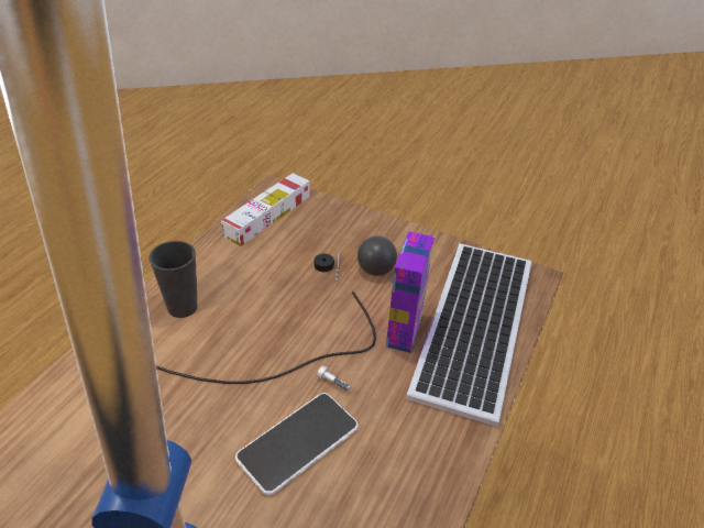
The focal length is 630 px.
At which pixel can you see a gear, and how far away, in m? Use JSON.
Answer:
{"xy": [323, 262], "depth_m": 1.093}

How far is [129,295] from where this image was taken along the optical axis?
400 mm

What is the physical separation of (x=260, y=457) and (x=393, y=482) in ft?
0.567

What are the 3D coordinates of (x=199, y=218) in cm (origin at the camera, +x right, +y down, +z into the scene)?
(-62.2, -18.6, 259.2)

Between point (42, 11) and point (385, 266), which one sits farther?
point (385, 266)

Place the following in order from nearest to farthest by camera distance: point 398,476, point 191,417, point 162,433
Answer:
1. point 162,433
2. point 398,476
3. point 191,417

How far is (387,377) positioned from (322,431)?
135mm

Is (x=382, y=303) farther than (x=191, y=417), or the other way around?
(x=382, y=303)

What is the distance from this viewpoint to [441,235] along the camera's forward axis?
1182mm

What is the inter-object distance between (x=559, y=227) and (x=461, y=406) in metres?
1.931

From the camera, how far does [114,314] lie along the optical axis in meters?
0.400

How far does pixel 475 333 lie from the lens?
97.7 centimetres

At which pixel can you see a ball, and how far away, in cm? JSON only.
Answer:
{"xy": [376, 255], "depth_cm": 104.6}

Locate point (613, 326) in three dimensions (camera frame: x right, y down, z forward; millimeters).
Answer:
(915, 218, 2222)

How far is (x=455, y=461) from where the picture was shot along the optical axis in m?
0.829

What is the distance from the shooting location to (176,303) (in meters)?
0.975

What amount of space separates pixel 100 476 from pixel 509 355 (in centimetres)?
58.7

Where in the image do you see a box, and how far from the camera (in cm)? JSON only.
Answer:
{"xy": [265, 209], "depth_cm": 115.8}

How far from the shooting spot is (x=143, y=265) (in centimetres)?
236.5

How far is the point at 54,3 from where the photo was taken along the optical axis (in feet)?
0.893
